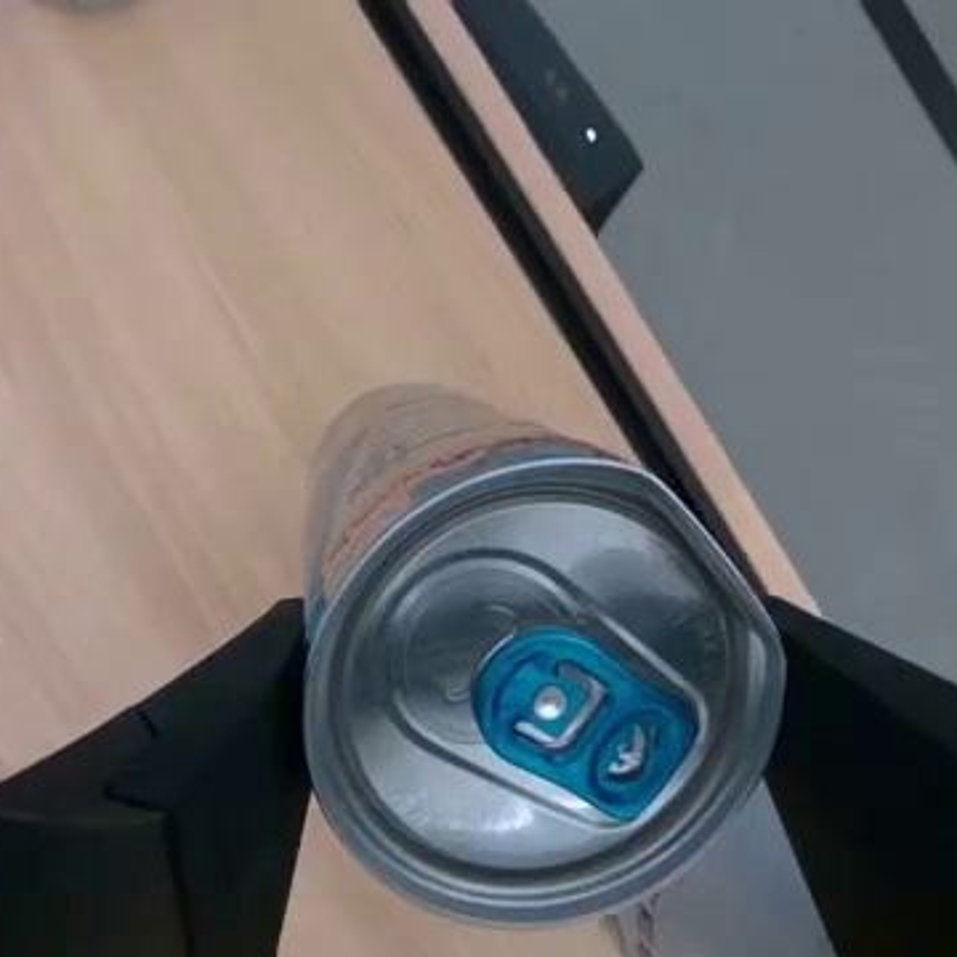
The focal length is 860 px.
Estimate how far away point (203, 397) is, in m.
0.246
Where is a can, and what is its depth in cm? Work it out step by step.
Position in the image: (543, 663)
Edge pixels: (310, 652), (781, 660)
Span in the image = √((781 − 310)² + (660 − 652)²) = 471 px
Actual span ≈ 5.0 cm
Depth = focal length × actual span ÷ span in the image = 860 × 5.0 ÷ 471 = 9.1 cm
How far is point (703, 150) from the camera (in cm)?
127.7
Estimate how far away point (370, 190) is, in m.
0.261
